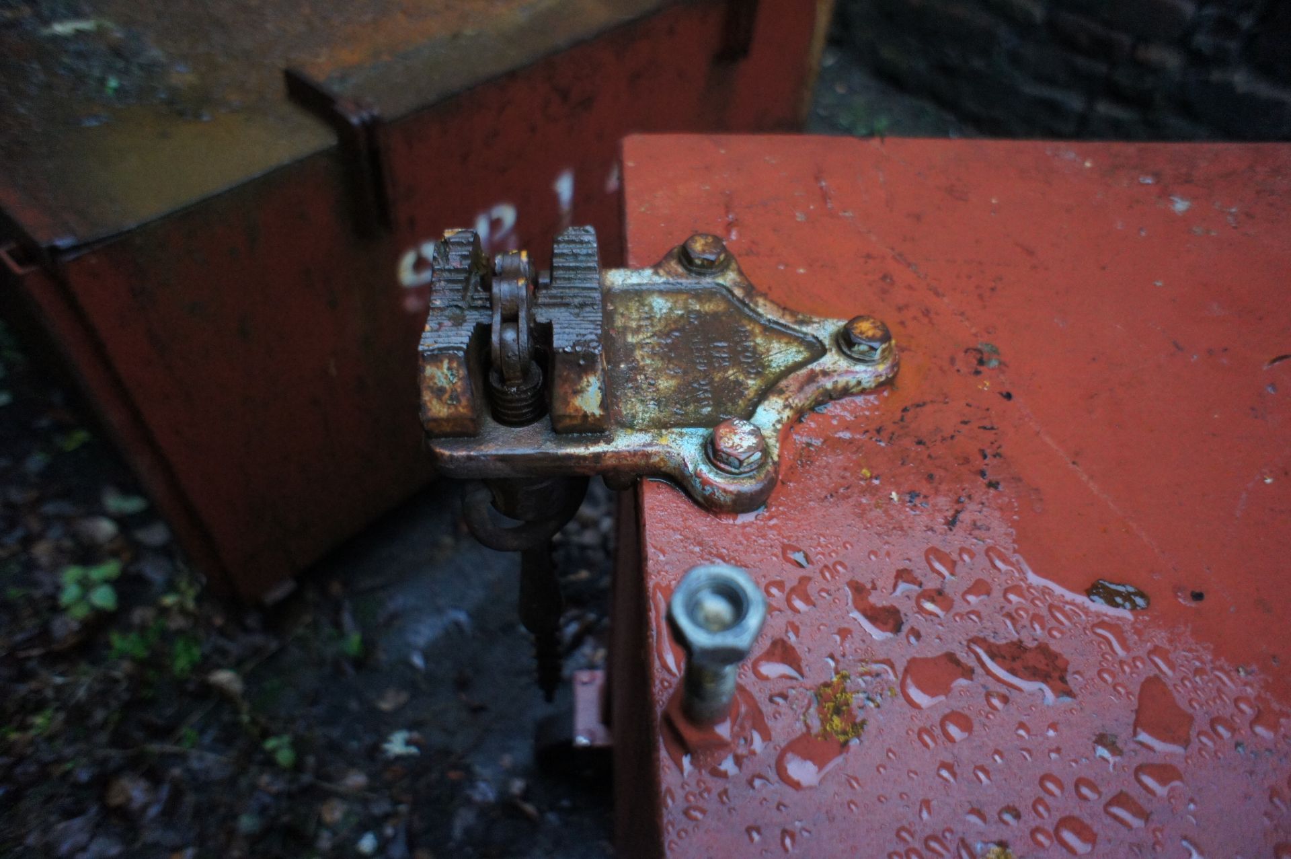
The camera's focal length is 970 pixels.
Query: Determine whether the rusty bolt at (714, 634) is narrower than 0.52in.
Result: nope
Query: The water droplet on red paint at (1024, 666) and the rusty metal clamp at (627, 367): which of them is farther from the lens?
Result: the rusty metal clamp
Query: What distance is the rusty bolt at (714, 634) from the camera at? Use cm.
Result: around 27.5cm
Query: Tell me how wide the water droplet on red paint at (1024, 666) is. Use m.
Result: around 0.018m
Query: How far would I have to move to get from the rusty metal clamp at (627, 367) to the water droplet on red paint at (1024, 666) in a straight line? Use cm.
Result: around 18.2cm
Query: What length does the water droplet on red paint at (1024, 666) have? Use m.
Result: around 0.040m
